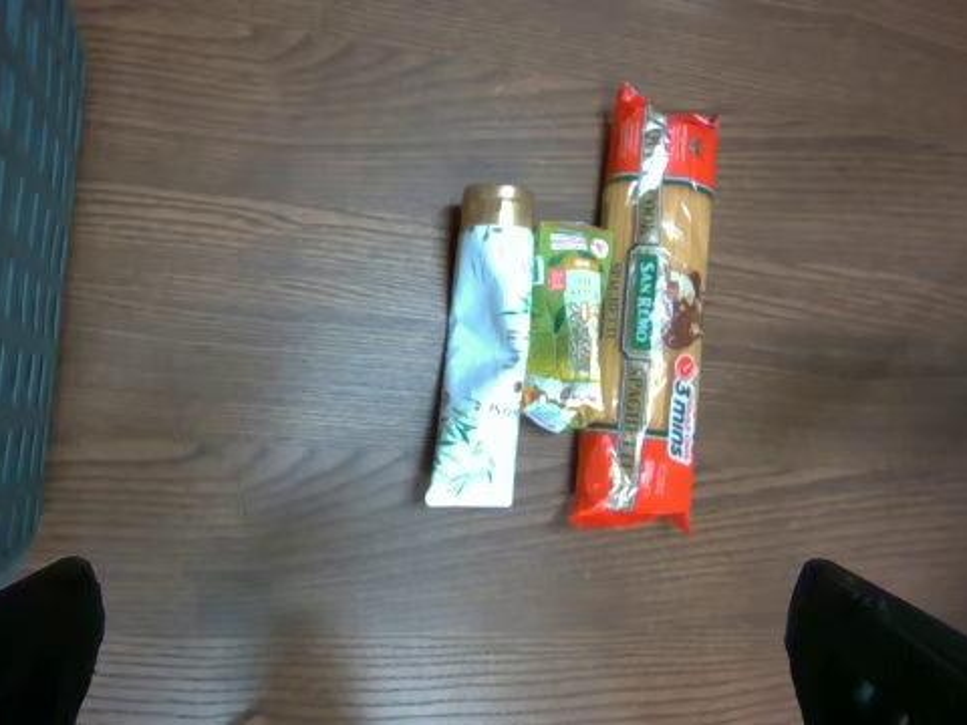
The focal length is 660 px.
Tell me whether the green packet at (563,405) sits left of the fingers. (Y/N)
N
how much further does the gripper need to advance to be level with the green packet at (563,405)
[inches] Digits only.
11.9
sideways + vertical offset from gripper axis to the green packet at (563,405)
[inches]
right: 3.3 and down: 5.5
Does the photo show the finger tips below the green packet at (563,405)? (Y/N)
Y
